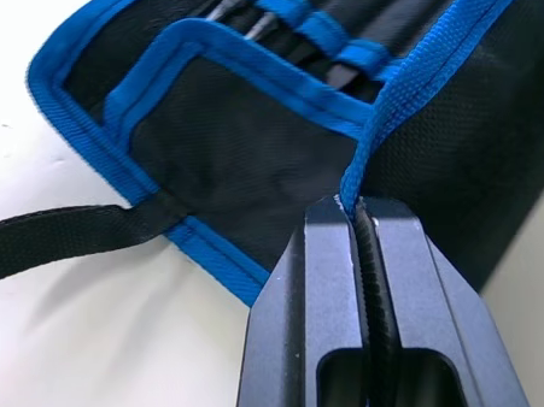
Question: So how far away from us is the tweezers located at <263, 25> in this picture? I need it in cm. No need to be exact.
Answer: 16 centimetres

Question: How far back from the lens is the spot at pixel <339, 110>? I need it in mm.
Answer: 147 millimetres

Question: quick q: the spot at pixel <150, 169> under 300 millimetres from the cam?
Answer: Yes

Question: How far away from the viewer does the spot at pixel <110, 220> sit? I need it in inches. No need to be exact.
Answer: 6 inches

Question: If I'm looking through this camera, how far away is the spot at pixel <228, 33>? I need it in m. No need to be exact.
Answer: 0.15 metres

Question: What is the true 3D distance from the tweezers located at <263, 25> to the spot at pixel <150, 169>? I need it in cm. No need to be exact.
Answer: 6 centimetres

